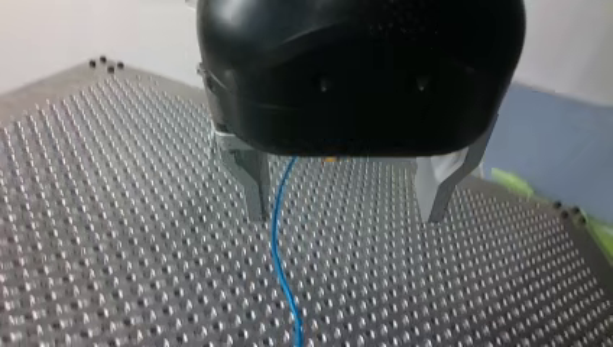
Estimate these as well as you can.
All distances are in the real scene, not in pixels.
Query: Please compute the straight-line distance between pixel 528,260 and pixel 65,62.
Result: 1.224 meters
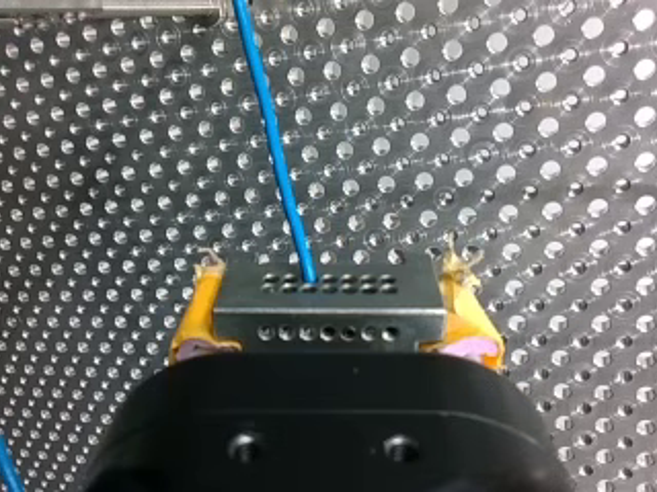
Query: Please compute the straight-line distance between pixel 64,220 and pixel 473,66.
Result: 0.274 meters
